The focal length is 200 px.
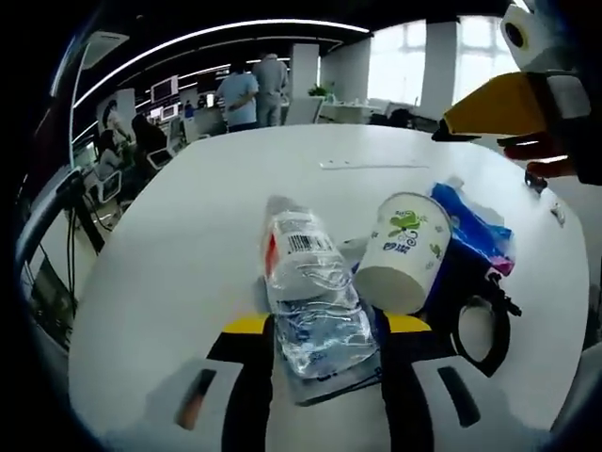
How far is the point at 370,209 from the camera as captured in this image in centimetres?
27.7

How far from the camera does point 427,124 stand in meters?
2.100

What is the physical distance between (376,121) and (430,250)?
2.843 m

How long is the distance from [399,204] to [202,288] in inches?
7.60

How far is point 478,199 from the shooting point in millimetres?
335

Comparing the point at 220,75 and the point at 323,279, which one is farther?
the point at 220,75

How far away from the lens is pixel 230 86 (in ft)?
5.213

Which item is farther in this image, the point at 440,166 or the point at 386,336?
the point at 440,166

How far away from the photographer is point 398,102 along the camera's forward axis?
9.676ft

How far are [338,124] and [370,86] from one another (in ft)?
12.802

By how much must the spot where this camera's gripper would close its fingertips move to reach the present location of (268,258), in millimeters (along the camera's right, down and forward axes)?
(-32, -33, 8)

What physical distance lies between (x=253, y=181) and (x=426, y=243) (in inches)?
12.32

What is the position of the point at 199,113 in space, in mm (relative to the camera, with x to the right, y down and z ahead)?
(-1829, -1808, 2229)

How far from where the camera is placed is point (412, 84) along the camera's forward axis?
8.073 ft

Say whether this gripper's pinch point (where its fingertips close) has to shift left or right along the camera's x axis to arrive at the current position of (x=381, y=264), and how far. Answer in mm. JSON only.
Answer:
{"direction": "right", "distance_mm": 39}

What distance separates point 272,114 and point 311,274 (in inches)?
106.39

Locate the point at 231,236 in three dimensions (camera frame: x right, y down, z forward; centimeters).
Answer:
(-10.6, 0.6, 22.5)

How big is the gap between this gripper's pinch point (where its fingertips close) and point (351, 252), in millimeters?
79

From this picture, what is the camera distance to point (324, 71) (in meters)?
4.233

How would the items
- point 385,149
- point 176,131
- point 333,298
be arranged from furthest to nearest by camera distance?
1. point 176,131
2. point 385,149
3. point 333,298

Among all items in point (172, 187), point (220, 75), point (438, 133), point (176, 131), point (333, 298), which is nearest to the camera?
point (333, 298)

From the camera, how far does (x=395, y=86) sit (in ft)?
9.321

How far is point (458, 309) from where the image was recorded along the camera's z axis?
12.9cm

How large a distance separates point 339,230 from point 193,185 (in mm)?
316

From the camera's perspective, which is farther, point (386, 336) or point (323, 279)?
point (323, 279)

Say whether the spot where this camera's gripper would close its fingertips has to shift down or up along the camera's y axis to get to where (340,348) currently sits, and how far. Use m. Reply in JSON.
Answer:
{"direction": "down", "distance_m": 0.021}

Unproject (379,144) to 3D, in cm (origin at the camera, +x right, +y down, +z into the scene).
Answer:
(19.8, -28.9, 59.3)
